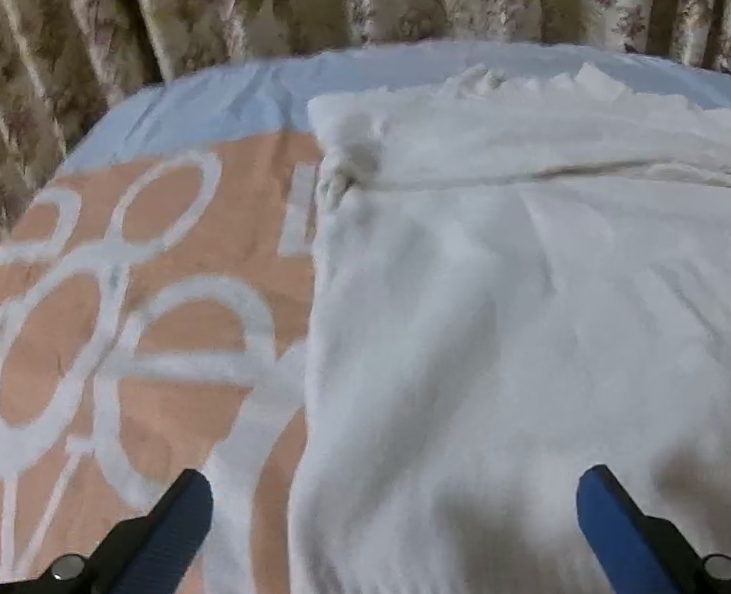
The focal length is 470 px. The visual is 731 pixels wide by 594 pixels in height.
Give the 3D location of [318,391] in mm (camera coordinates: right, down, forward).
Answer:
(-21, 41, 199)

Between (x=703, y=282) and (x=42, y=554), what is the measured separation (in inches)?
15.23

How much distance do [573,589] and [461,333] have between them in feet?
0.405

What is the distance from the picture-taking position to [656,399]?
17.4 cm

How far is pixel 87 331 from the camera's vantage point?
0.263 metres

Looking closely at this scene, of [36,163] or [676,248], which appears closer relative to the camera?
[676,248]

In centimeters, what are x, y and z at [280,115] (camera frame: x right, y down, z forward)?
(-8.5, -18.0, 43.4)

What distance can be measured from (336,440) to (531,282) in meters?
0.131

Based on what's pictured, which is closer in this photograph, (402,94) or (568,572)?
(568,572)

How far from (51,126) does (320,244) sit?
34.01 inches

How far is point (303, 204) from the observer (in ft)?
1.050

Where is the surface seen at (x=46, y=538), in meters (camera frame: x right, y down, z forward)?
(-0.162, 0.114, 0.169)

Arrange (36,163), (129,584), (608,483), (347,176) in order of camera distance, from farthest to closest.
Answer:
(36,163), (347,176), (608,483), (129,584)

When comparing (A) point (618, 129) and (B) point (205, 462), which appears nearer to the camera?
(B) point (205, 462)

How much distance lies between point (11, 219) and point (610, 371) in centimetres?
137.0

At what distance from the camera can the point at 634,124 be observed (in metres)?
0.357

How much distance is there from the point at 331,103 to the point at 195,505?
0.358 metres

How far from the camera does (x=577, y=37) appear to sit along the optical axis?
0.700m

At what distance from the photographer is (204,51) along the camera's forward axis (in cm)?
75.7

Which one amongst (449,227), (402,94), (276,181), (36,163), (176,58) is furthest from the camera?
(36,163)

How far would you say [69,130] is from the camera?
0.787 metres

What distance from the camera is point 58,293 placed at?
0.969ft

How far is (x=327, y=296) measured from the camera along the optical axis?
0.241m
